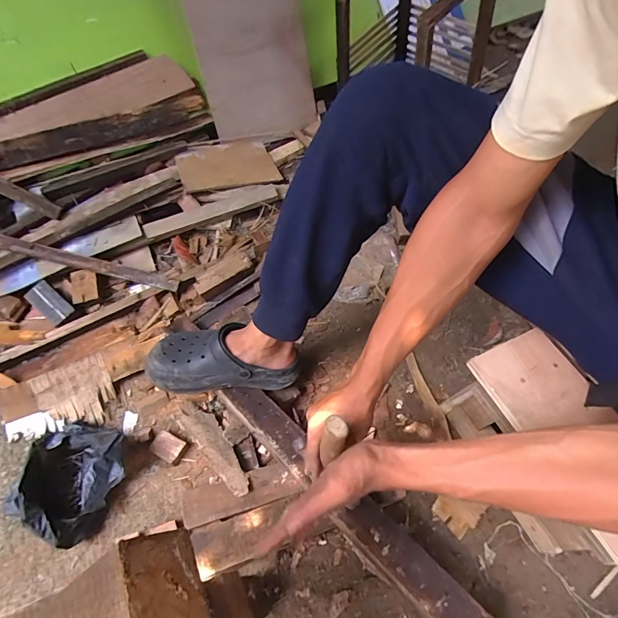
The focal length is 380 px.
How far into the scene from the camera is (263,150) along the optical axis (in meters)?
1.112

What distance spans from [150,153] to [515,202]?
982 millimetres

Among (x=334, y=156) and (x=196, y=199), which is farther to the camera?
(x=196, y=199)

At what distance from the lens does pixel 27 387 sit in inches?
28.60

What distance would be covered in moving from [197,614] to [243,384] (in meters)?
0.519

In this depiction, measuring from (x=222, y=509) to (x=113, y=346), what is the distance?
0.384m

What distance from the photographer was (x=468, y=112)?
365mm

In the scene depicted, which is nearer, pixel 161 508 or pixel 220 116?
pixel 161 508

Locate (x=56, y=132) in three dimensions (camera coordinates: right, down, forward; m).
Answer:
(-0.625, -0.437, 0.935)

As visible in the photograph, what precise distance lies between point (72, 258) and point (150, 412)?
1.325 ft

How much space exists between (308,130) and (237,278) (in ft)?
1.957

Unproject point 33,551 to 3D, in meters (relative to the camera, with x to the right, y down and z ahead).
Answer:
(-0.449, 0.396, 0.616)

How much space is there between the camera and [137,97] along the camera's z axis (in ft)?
3.297

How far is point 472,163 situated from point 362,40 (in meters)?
0.975

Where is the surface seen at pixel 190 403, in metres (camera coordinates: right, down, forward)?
(-0.234, 0.186, 0.746)

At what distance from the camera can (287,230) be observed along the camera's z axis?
0.496 metres

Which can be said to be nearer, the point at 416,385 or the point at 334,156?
the point at 334,156

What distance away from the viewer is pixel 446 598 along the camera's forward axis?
486mm

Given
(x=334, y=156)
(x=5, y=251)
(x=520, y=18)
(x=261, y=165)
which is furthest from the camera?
(x=520, y=18)

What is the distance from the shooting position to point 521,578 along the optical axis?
1.921 ft

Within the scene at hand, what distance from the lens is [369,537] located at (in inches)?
21.10

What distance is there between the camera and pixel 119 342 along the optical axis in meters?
0.762

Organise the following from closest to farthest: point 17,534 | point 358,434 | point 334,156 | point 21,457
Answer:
point 334,156, point 358,434, point 17,534, point 21,457
